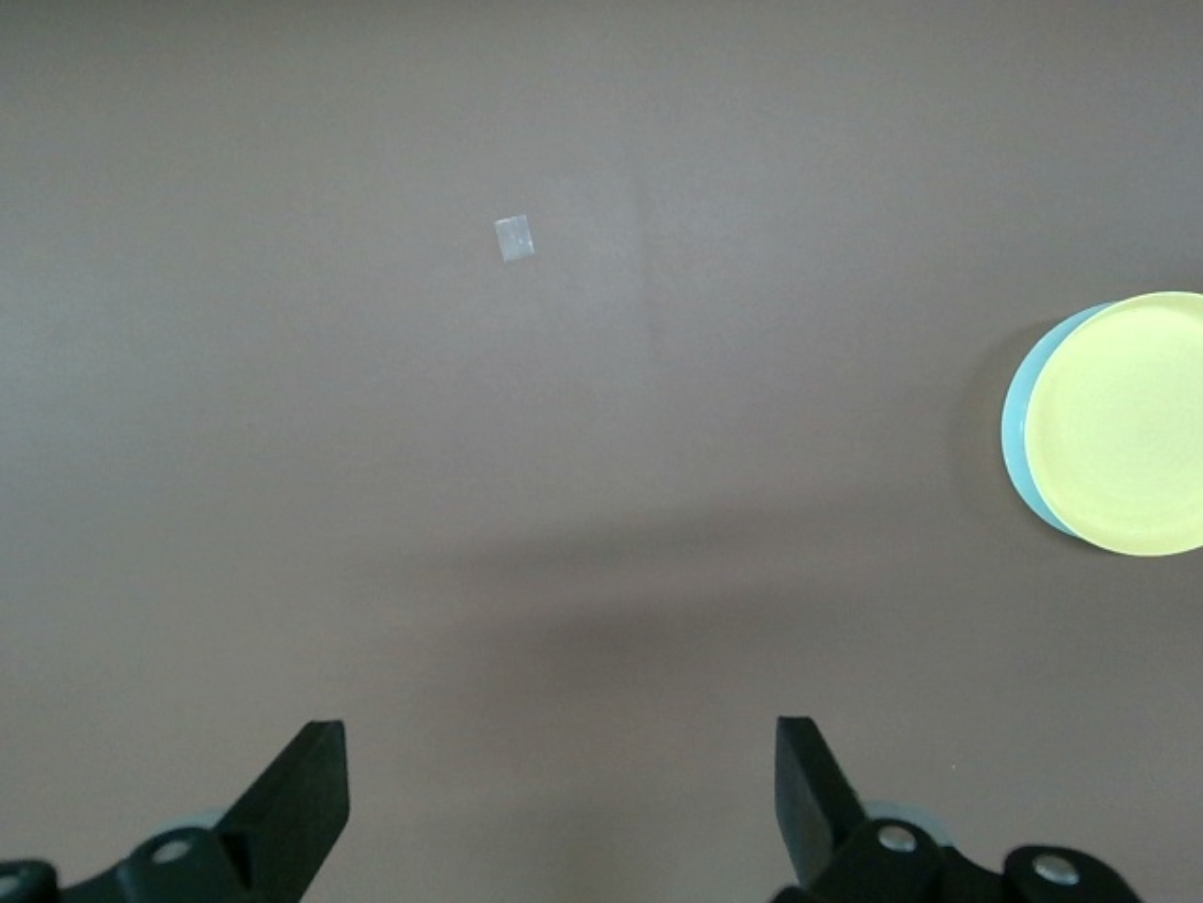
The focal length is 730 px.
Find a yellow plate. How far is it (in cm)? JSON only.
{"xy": [1113, 431], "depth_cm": 51.8}
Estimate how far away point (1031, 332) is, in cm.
53.0
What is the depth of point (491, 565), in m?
0.568
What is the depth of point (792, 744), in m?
0.137
